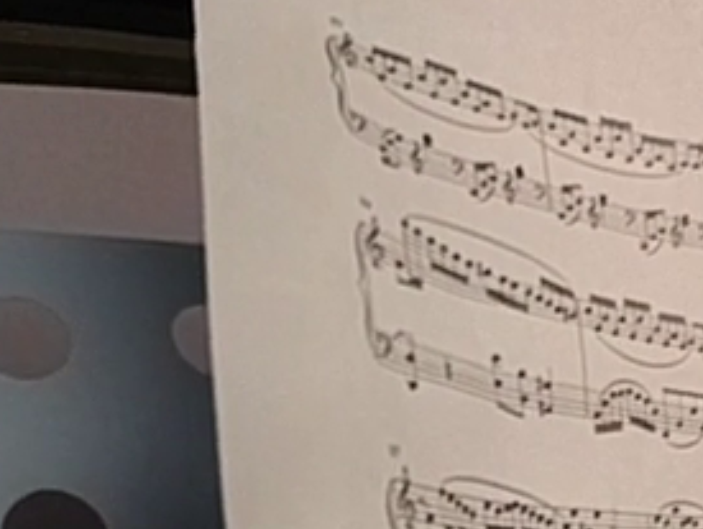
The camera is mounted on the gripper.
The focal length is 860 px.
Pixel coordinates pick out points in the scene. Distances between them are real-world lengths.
As the crow flies, the spot at pixel (108, 44) to the spot at pixel (134, 123) is 222.5 centimetres.
Seen from the camera, the spot at pixel (152, 514) lies at a depth of 14.6 centimetres.
From the camera's viewpoint, the closer of the spot at pixel (44, 123) and the spot at pixel (108, 44) is the spot at pixel (44, 123).
The distance from the camera to the spot at pixel (691, 8) is 19.8 centimetres.
